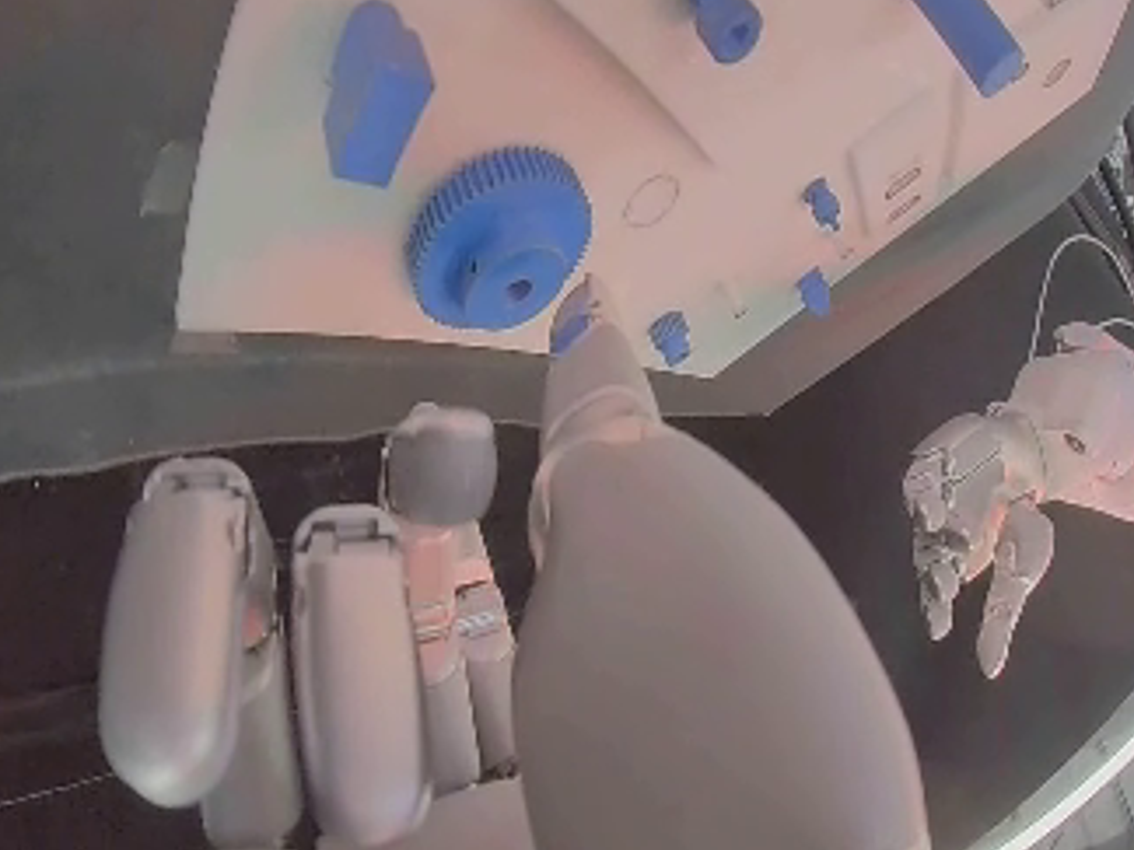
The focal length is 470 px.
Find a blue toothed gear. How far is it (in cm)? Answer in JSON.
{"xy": [498, 243], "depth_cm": 12.3}
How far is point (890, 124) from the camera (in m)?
0.16
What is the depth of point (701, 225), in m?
0.19
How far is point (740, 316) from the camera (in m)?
0.31
